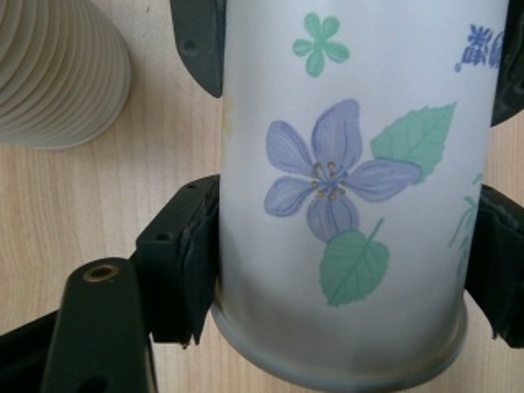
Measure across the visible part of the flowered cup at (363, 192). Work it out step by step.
Physical size ≈ 4.5 cm
Edges: (221, 186), (477, 198)
Size in pixels = sqrt((477 - 221)^2 + (198 - 186)^2) = 256 px
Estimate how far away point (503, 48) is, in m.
0.068
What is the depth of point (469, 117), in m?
0.054
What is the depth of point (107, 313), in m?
0.048
